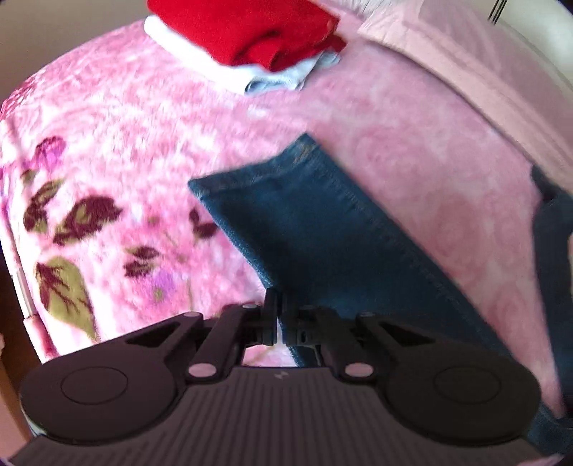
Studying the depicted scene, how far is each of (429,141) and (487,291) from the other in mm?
199

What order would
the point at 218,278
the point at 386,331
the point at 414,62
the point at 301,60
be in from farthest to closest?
1. the point at 414,62
2. the point at 301,60
3. the point at 218,278
4. the point at 386,331

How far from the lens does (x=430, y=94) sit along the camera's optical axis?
0.359m

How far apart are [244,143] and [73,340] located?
23.0 cm

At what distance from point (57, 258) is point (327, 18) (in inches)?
16.61

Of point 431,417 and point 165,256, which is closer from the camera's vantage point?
point 431,417

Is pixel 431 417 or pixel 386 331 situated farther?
pixel 386 331

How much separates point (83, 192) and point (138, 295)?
11.7 centimetres

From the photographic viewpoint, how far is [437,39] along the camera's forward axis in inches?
13.05

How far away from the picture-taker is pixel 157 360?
0.206ft

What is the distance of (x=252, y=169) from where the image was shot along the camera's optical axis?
229 mm

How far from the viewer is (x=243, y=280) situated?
18.8cm

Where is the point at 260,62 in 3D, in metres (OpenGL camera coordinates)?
(-0.021, 0.186, -0.248)

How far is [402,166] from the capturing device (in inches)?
10.43

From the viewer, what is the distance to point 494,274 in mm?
221

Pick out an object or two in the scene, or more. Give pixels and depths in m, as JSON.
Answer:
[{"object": "jeans", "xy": [322, 229], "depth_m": 0.213}, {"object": "folded red garment", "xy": [250, 32], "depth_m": 0.231}, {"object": "pink floral blanket", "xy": [107, 143], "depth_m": 0.224}]

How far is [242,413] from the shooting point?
48 millimetres

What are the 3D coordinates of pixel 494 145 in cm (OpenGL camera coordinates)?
(37.0, 15.2, -33.2)
